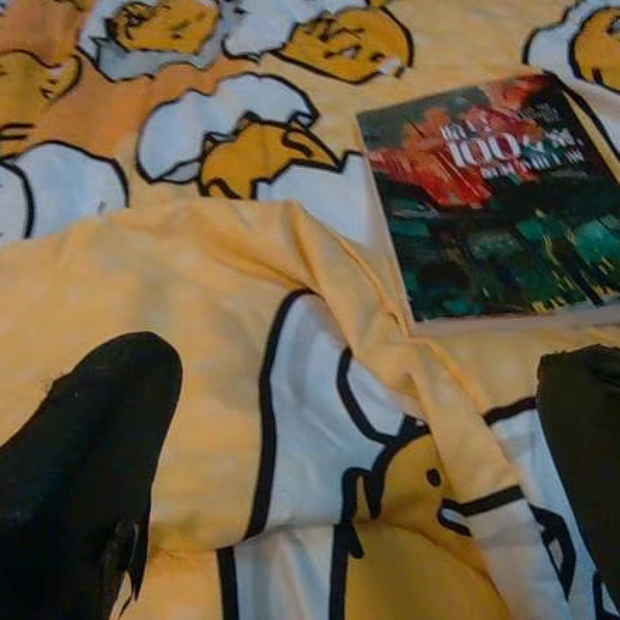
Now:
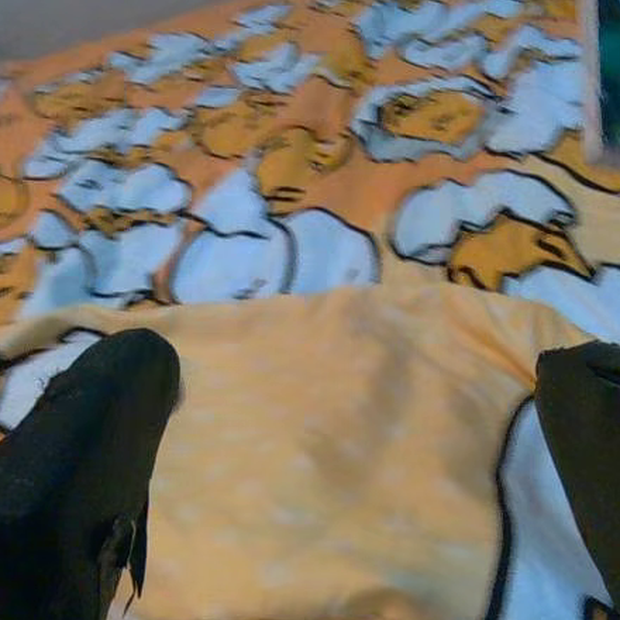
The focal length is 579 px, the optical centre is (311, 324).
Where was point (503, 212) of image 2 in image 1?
[248, 117]
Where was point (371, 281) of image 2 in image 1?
[119, 211]
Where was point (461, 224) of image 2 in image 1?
[208, 136]
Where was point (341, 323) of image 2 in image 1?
[88, 262]
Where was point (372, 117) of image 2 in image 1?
[102, 32]
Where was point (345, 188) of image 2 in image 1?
[81, 114]
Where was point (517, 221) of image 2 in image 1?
[263, 125]
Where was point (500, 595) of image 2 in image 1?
[269, 493]
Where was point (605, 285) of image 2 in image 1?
[350, 172]
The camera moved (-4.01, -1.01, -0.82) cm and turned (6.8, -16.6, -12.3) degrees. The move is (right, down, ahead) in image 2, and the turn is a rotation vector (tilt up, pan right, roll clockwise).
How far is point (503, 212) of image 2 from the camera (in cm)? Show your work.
Same point in image 1: (248, 117)
Lens distortion: small
Corrected for the turn = (248, 117) rotated by (-6.8, 16.6, 12.3) degrees = (453, 198)
Parallax in x = 453 - 503 = -50 px
Pixels from centre = 453 - 311 = 142 px
Depth = (focal length * move right - pixels from centre * move ahead) / parallax = (579 * (-4.01) - 142 * (-0.82)) / (-50) = (-2321.79 - (-116.44)) / (-50) = -2205.35 / (-50) = 44.1 cm
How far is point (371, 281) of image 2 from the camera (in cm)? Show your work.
Same point in image 1: (119, 211)
Lens distortion: small
Corrected for the turn = (119, 211) rotated by (-6.8, 16.6, 12.3) degrees = (313, 266)
Parallax in x = 313 - 371 = -58 px
Pixels from centre = 313 - 311 = 2 px
Depth = (focal length * move right - pixels from centre * move ahead) / parallax = (579 * (-4.01) - 2 * (-0.82)) / (-58) = (-2321.79 - (-1.64)) / (-58) = -2320.15 / (-58) = 40.0 cm
